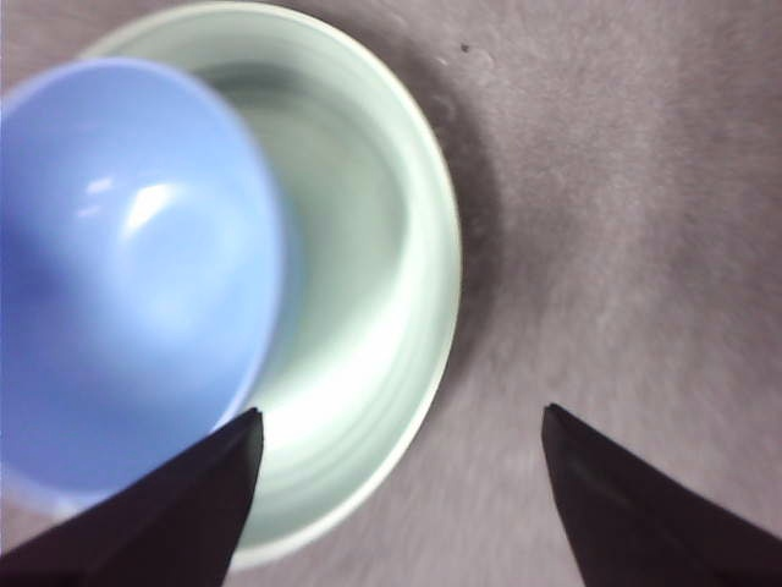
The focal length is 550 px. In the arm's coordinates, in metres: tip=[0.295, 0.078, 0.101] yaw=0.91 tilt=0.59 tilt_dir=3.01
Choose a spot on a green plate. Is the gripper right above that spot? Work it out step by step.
Green plate: at (343, 394)
Where the gripper would land: (471, 403)
Gap right in the image: about -0.045 m
Gap up in the image: about 0.002 m
Image right, in the arm's axes = (cos(yaw), sin(yaw)) = (cos(0.91), sin(0.91)) = (0.614, 0.790)
Image up, in the arm's axes = (-sin(yaw), cos(yaw)) = (-0.790, 0.614)
Move = gap right * image right + gap up * image up = -0.045 * (0.614, 0.790) + 0.002 * (-0.790, 0.614) = (-0.029, -0.034) m
New position = tip + move = (0.295, 0.078) + (-0.029, -0.034) = (0.266, 0.044) m
Length of the move = sqrt((-0.029)^2 + (-0.034)^2) = 0.045 m
Lined up (within 0.02 m)? 0.045 >= 0.02, so no
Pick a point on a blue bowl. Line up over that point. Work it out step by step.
Blue bowl: at (144, 250)
Where the gripper would land: (471, 403)
Gap right in the image: about -0.134 m
Gap up in the image: about 0.059 m
Image right, in the arm's axes = (cos(yaw), sin(yaw)) = (cos(0.91), sin(0.91)) = (0.614, 0.790)
Image up, in the arm's axes = (-sin(yaw), cos(yaw)) = (-0.790, 0.614)
Move = gap right * image right + gap up * image up = -0.134 * (0.614, 0.790) + 0.059 * (-0.790, 0.614) = (-0.129, -0.070) m
New position = tip + move = (0.295, 0.078) + (-0.129, -0.070) = (0.166, 0.008) m
Length of the move = sqrt((-0.129)^2 + (-0.070)^2) = 0.147 m
Lined up before the move (within 0.02 m)? 0.147 >= 0.02, so no
